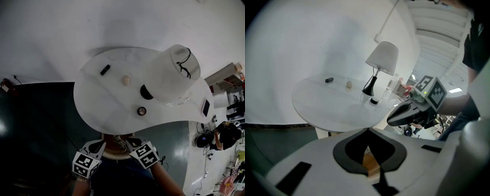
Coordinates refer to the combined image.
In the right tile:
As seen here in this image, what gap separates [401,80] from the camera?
4.827 ft

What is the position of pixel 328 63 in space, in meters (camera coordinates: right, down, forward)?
(-0.363, -0.318, 0.461)

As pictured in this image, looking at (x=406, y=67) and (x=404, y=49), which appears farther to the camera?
(x=406, y=67)

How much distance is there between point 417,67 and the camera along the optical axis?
114.50 inches

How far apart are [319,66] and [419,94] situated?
2.292ft

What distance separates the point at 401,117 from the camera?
0.154 m

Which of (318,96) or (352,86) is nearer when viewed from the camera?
(318,96)

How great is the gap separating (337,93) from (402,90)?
1.995 metres

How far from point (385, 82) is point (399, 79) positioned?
1.893 feet

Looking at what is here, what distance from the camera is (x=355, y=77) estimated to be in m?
0.718

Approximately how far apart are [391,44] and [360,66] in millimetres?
464

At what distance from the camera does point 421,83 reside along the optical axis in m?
0.142

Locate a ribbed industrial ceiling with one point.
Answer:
(440, 32)

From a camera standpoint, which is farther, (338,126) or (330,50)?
(330,50)

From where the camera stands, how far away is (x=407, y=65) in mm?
1454

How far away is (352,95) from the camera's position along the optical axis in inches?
13.29

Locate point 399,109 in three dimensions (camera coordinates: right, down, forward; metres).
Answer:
(0.115, 0.041, 0.203)

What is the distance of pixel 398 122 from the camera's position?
0.517 ft
